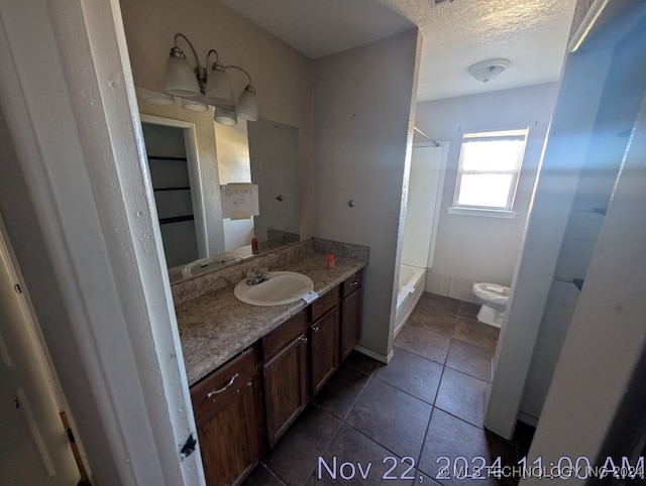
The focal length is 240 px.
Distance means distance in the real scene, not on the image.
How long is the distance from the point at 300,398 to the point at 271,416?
10.2 inches

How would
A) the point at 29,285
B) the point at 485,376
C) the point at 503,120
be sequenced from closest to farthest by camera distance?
the point at 29,285, the point at 485,376, the point at 503,120

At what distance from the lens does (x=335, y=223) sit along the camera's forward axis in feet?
6.62

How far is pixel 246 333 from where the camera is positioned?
40.9 inches

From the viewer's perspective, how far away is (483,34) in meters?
1.50

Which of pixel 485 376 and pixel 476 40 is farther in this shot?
pixel 485 376

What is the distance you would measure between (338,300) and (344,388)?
672 mm

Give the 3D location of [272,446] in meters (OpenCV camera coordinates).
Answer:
(-0.28, 1.11, 1.32)

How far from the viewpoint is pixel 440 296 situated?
3148 millimetres

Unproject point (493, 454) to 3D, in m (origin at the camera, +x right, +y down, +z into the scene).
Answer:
(0.97, 1.20, 1.38)

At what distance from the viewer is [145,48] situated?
1.04m

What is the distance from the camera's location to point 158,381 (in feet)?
1.39

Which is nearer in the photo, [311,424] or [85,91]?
[85,91]

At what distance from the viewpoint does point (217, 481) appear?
1.03 m

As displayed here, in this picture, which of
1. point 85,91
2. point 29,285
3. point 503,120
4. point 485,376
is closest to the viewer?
point 85,91

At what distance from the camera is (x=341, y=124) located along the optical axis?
181 centimetres

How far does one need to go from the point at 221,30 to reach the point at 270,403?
1965 millimetres

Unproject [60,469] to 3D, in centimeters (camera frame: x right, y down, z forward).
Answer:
(-112, 96, 103)

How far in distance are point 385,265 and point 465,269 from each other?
170cm

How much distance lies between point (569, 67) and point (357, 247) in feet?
4.72

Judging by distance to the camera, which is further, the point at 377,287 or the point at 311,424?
the point at 377,287

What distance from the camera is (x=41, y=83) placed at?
281mm

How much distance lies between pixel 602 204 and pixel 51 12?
1.76 m
